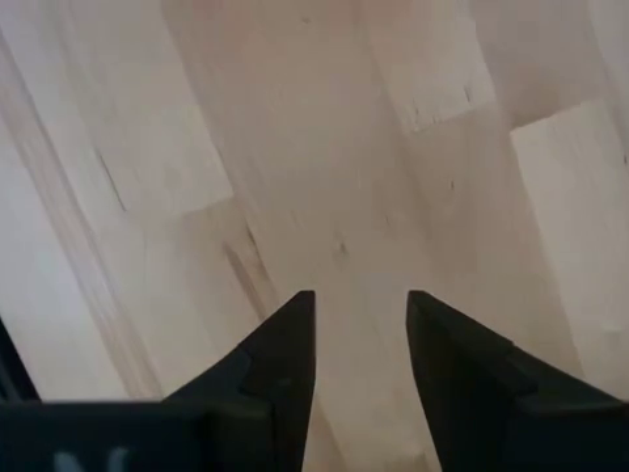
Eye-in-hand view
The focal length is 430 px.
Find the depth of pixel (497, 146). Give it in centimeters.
Approximately 20 centimeters.
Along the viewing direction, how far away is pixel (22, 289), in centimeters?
Approximately 27 centimeters.
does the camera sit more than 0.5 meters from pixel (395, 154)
No.
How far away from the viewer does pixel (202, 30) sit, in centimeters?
Approximately 22 centimeters.
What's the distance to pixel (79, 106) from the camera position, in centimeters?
Approximately 24 centimeters.
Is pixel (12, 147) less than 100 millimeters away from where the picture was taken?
No.
